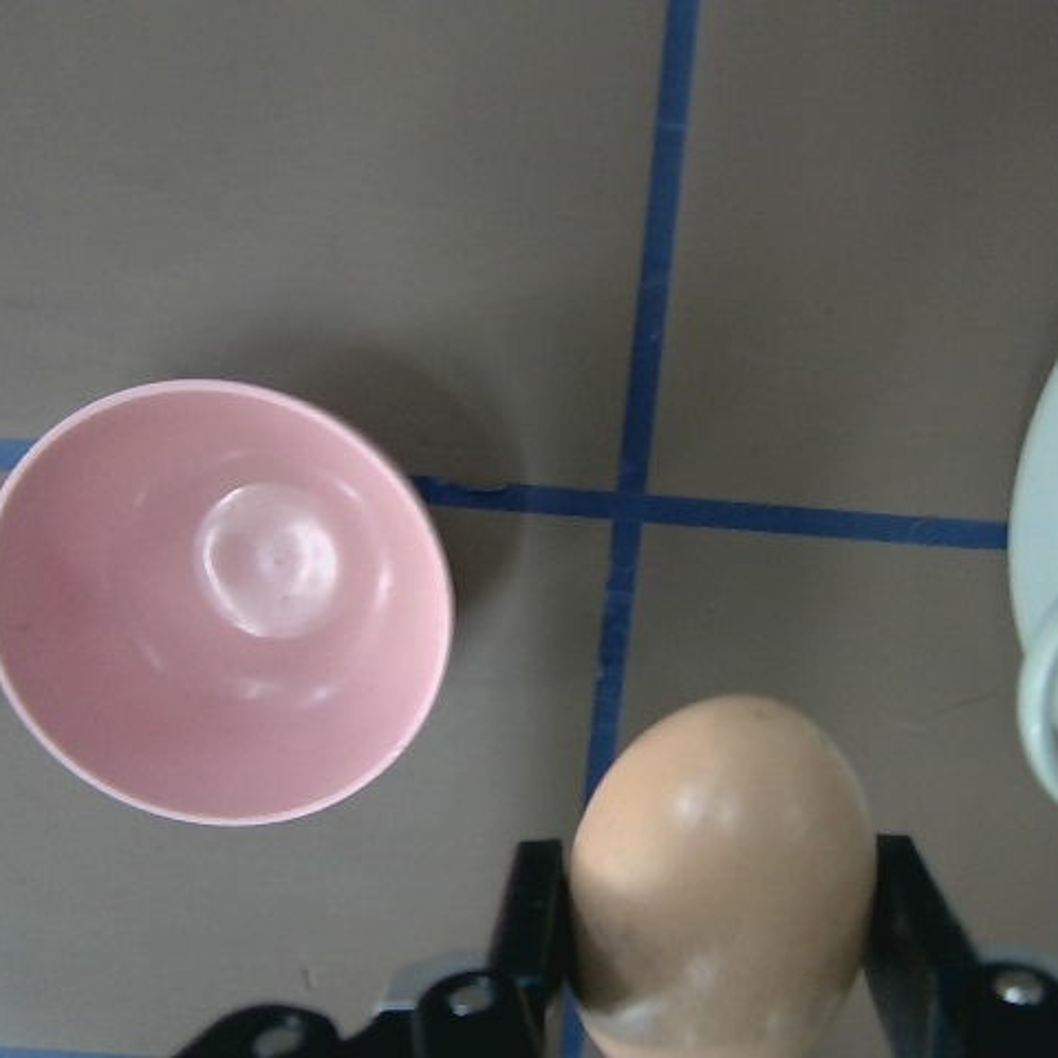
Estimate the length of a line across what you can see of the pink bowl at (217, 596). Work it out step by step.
Actual size ~ 13.2 cm
Edges: (214, 382), (214, 823)
Size in pixels = 823 - 382 = 441 px
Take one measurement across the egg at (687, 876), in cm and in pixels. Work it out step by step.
Actual size ~ 4.2 cm
Edges: (569, 876), (873, 876)
Size in pixels = 873 - 569 = 304 px
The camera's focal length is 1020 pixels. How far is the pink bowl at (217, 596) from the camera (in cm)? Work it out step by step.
Depth = focal length * actual size / size in pixels = 1020 * 13.2 / 441 = 30.5 cm
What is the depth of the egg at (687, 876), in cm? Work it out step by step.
Depth = focal length * actual size / size in pixels = 1020 * 4.2 / 304 = 14.1 cm
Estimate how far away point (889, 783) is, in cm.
37.6
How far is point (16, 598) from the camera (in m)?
0.291
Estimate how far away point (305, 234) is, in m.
0.318
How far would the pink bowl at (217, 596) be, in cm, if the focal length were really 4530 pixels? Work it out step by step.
Depth = focal length * actual size / size in pixels = 4530 * 13.2 / 441 = 135.6 cm
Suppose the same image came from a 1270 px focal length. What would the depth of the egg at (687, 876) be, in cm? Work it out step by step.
Depth = focal length * actual size / size in pixels = 1270 * 4.2 / 304 = 17.5 cm
